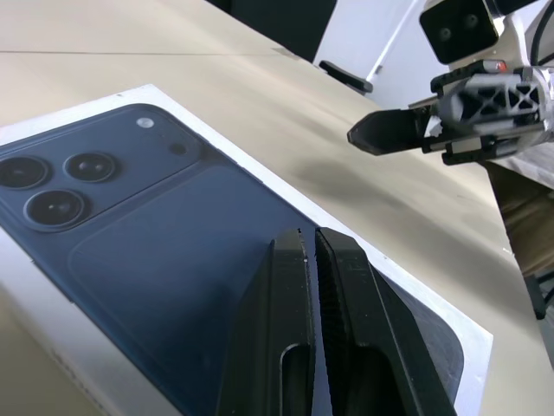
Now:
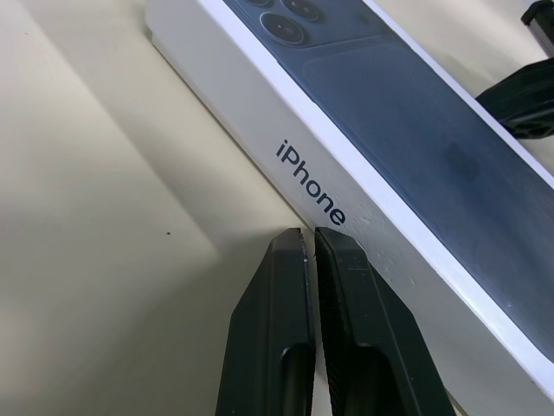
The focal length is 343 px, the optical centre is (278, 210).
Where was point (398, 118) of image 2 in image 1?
[229, 246]
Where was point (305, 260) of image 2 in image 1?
on the gripper
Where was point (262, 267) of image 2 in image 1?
on the gripper
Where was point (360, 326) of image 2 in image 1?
on the gripper
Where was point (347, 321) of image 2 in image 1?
on the gripper
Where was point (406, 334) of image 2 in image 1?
on the gripper
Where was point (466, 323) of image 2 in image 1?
out of view
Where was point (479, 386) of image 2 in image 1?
out of view
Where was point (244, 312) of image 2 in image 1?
on the gripper
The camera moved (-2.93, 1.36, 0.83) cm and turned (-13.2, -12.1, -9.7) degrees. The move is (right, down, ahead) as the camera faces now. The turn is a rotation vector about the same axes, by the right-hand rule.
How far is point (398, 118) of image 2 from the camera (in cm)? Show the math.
Same point in image 1: (229, 246)
Lens distortion: small
Without the rotation = (229, 246) rotated by (13.2, 12.1, 9.7) degrees = (303, 164)
Parallax in x = 303 - 398 = -95 px
Pixels from centre = 303 - 278 = 25 px
Depth = (focal length * move right - pixels from centre * move ahead) / parallax = (343 * (-2.93) - 25 * 0.83) / (-95) = (-1004.99 - 20.75) / (-95) = -1025.74 / (-95) = 10.8 cm
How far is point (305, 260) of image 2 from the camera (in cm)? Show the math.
Same point in image 1: it moves with the camera, so can't triangulate
Depth by eye ≈ 8.0 cm
